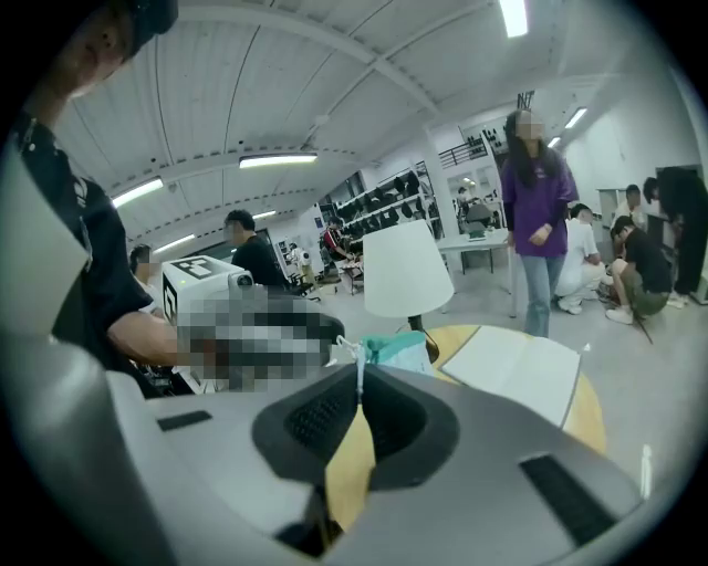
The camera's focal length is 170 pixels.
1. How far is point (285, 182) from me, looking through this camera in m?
3.5 metres
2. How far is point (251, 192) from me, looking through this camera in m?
3.2 metres
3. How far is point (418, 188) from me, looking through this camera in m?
2.2 metres
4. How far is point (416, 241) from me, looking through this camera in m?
0.3 metres
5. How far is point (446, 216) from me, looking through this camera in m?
2.5 metres
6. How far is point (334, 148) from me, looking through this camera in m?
2.8 metres
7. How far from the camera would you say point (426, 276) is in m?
0.3 metres
